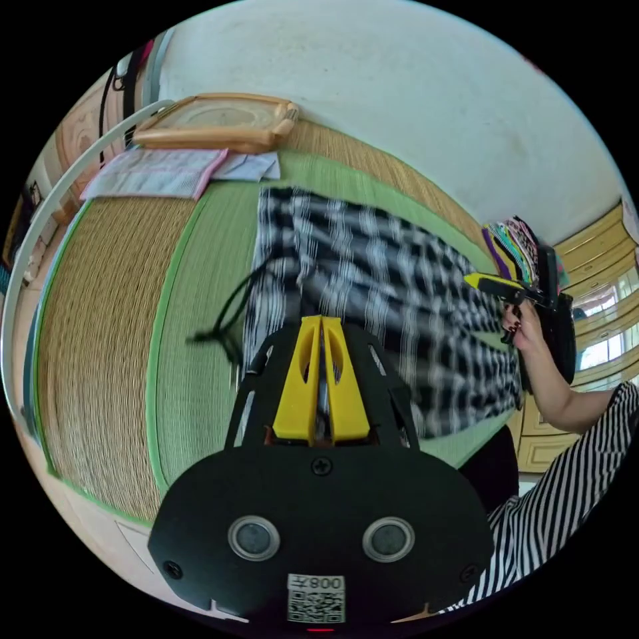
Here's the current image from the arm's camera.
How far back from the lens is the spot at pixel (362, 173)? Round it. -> The distance from the camera to the spot at pixel (362, 173) is 38 centimeters.
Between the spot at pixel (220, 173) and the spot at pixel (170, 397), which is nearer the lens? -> Out of the spot at pixel (170, 397) and the spot at pixel (220, 173), closest to the camera is the spot at pixel (170, 397).
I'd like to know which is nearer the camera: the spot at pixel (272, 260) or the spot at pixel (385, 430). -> Comparing how far the spot at pixel (272, 260) and the spot at pixel (385, 430) are from the camera, the nearer is the spot at pixel (385, 430).
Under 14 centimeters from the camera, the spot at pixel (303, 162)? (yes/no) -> no
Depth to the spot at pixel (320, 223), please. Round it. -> In this image, the depth of the spot at pixel (320, 223) is roughly 28 centimeters.
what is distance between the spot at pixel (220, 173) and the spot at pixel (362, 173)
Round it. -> Going straight from the spot at pixel (220, 173) to the spot at pixel (362, 173) covers 34 centimeters.
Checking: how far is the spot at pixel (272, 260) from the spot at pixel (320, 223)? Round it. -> Straight-line distance, the spot at pixel (272, 260) to the spot at pixel (320, 223): 11 centimeters.
